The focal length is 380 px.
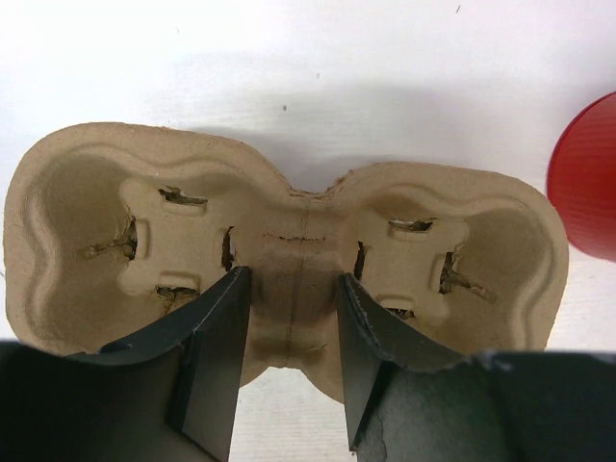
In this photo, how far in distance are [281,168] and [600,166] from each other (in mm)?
168

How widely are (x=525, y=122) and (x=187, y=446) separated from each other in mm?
239

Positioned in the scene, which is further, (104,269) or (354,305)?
(104,269)

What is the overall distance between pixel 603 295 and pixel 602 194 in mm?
91

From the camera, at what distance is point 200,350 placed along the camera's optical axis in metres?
0.079

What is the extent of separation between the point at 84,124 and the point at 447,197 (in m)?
0.135

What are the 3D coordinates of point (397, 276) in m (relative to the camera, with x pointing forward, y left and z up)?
(0.182, -0.044, -0.020)

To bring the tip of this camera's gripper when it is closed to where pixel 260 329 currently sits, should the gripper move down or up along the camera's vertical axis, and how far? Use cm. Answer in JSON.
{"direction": "down", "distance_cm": 2.1}

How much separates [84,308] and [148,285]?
0.029 metres

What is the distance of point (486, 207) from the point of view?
146mm

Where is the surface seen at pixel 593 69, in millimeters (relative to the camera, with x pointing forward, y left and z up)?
(217, -167, 96)

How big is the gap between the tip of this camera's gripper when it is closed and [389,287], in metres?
0.057

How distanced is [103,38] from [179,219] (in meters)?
0.116

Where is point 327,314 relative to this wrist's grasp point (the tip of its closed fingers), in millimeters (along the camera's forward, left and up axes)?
(3, -14, -15)

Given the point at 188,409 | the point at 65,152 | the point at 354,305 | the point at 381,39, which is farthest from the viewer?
the point at 381,39

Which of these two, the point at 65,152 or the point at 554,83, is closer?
the point at 65,152

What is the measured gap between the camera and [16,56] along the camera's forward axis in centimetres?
20.4

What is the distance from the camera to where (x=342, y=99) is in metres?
0.215

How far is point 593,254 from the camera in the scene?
232mm

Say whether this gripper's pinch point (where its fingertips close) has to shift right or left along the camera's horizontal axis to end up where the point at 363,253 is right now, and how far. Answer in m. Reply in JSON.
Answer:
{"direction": "right", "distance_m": 0.032}

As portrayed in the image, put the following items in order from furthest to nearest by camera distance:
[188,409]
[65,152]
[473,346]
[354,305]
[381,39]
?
[381,39], [473,346], [65,152], [354,305], [188,409]

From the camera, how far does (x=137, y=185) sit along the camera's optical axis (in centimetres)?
16.7

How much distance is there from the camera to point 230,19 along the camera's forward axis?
0.672 ft

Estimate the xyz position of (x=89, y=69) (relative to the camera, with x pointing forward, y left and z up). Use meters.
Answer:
(0.207, 0.120, 0.092)

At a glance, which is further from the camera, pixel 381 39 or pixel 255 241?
pixel 381 39

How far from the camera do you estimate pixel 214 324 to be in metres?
0.091

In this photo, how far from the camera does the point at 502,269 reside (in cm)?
16.1
